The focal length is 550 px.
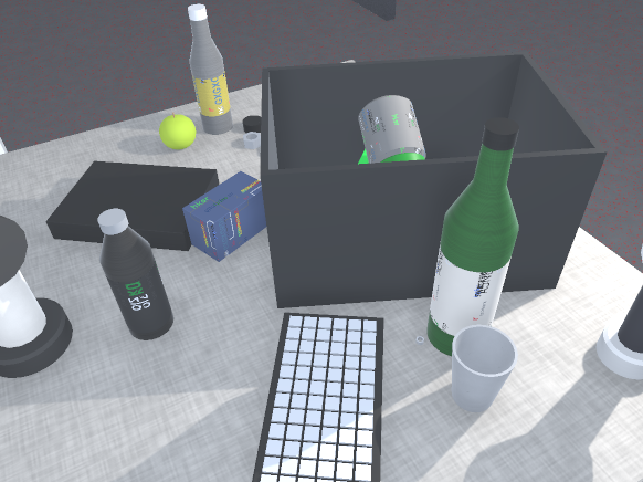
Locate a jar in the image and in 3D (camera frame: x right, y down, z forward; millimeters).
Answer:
[391,131], at (90, -141, 714)

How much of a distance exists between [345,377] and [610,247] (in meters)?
1.679

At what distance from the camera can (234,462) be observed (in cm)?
59.0

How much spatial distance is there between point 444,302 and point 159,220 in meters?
0.446

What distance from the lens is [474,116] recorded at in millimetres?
857

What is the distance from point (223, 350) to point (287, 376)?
0.100 m

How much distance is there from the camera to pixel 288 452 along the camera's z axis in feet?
1.900

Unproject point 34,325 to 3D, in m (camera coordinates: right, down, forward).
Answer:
(-0.350, 0.103, 0.672)

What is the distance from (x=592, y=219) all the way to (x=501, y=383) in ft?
5.734

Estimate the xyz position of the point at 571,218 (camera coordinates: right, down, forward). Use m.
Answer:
(0.302, -0.027, 0.673)

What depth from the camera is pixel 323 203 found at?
631 millimetres

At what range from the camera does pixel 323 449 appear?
1.905 feet

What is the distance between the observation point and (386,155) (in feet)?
2.332

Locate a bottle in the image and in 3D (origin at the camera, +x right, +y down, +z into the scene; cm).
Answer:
(208, 75), at (-20.3, -29.6, 99.6)

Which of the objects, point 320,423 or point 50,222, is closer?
point 320,423

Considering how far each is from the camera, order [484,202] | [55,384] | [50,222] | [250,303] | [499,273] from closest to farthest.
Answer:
[484,202], [499,273], [55,384], [250,303], [50,222]

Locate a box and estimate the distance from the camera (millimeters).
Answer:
(139, 198), 876 millimeters

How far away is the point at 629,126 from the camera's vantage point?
8.406ft

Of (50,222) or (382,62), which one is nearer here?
(382,62)

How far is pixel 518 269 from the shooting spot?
2.387 ft
